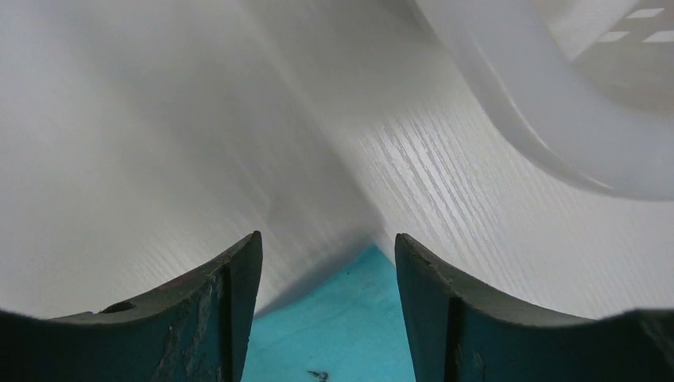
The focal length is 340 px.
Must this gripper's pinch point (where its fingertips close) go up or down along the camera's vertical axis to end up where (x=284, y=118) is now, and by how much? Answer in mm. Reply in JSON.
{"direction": "up", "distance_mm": 54}

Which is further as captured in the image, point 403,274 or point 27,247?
point 27,247

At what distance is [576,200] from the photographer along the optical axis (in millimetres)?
169

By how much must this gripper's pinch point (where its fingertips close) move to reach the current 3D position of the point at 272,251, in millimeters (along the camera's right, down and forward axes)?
(-27, 8, 16)

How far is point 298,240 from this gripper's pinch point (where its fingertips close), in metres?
0.02

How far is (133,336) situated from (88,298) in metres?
0.15

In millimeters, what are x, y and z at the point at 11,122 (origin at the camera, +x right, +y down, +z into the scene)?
(-139, -30, 145)

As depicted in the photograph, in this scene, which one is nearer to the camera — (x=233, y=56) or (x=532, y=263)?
(x=233, y=56)

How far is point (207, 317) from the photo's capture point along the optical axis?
83 mm

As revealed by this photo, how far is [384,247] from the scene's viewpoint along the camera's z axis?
168mm

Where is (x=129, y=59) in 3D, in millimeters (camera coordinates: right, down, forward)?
(-88, -56, 143)

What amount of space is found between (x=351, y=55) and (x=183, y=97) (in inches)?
2.94

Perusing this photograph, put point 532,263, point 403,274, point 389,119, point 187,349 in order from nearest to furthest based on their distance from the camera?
point 187,349 < point 403,274 < point 389,119 < point 532,263

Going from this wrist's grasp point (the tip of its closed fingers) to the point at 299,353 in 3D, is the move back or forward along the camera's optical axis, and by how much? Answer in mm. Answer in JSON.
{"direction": "forward", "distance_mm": 29}

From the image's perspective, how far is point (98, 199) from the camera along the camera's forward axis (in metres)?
0.15

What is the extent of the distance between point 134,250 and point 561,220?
20.9cm

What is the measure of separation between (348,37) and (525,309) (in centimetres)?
12.3

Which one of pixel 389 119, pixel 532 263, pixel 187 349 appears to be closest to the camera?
pixel 187 349

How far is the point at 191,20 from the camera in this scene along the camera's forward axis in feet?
0.46

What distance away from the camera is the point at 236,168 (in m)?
0.15

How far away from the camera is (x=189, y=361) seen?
7.3 cm

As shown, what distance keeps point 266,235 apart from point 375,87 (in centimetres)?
8.4

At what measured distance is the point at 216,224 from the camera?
0.16m

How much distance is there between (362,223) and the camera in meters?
0.17

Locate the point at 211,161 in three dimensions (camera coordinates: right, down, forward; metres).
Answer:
(-0.057, -0.014, 0.154)
